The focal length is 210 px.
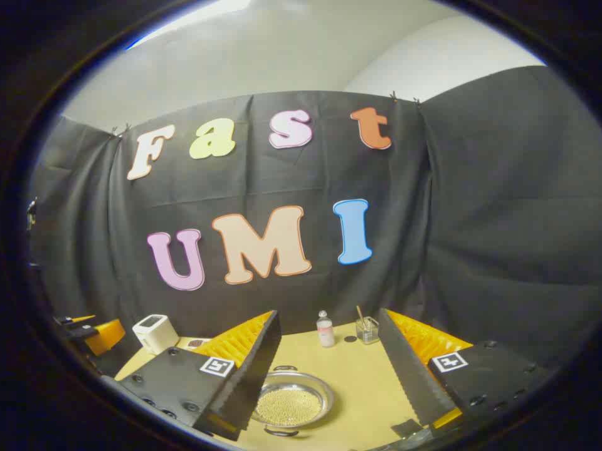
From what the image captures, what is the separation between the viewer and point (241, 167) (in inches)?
31.46

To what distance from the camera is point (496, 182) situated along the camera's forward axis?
463mm

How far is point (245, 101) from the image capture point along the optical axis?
78.0 cm

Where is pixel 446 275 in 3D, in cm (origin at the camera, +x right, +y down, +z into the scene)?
(66.1, 26.4, 72.0)

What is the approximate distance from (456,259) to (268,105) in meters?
1.185

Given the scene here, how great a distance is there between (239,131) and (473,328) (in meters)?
1.420

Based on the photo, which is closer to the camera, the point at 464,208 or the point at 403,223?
the point at 464,208

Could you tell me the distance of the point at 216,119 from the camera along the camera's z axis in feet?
2.460

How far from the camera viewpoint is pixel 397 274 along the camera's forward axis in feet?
2.887

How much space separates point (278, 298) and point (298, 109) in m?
0.990

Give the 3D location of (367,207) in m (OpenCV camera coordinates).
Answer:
(0.298, -0.093, 0.866)

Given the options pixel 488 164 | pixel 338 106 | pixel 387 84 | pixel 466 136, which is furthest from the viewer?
pixel 387 84

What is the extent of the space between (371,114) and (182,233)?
1096 mm

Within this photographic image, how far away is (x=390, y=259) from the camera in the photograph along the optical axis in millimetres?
853

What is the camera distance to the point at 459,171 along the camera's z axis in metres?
0.646

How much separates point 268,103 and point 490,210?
3.626ft

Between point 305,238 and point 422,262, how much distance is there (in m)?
0.618

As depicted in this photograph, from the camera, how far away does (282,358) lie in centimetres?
61.0

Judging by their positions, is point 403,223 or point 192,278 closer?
point 192,278

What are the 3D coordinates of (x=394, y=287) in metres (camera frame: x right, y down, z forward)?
(0.453, 0.349, 0.876)

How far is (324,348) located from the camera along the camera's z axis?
2.154 feet

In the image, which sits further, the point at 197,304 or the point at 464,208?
the point at 197,304

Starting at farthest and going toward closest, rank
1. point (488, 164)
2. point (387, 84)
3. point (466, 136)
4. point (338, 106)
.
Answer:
point (387, 84)
point (338, 106)
point (466, 136)
point (488, 164)
